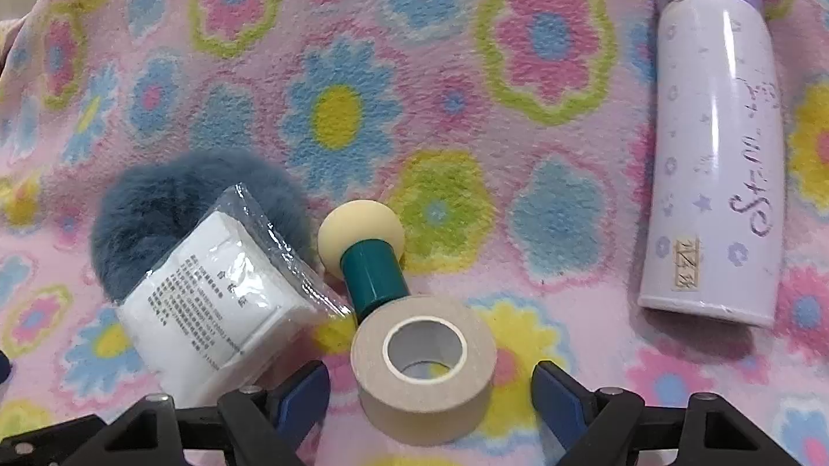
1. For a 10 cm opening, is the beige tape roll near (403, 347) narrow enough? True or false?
True.
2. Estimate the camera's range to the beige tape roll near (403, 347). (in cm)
That's 14.5 cm.
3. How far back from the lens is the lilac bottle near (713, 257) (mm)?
134 mm from the camera.
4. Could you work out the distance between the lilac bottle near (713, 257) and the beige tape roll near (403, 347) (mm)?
Best guess: 116 mm.
